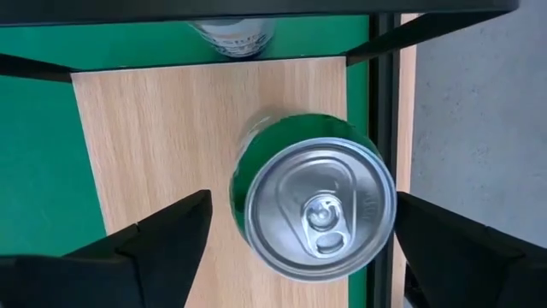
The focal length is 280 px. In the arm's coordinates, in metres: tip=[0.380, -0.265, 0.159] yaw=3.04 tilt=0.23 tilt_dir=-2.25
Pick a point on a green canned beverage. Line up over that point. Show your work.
Green canned beverage: pixel (312, 205)
Where the gripper would land: (304, 201)
Gap right in the image ≈ -0.002 m
Gap up in the image ≈ 0.006 m
Image right, in the arm's axes = (cos(yaw), sin(yaw)) = (cos(3.04), sin(3.04)) = (-0.995, 0.101)
Image up, in the arm's axes = (-sin(yaw), cos(yaw)) = (-0.101, -0.995)
Move = gap right × image right + gap up × image up = -0.002 × (-0.995, 0.101) + 0.006 × (-0.101, -0.995) = (0.001, -0.006) m
New position = tip + move = (0.380, -0.265) + (0.001, -0.006) = (0.381, -0.271) m
Length of the move = √(0.001² + (-0.006)²) = 0.006 m
Lined up before moving (within 0.02 m)? 0.006 < 0.02, so yes
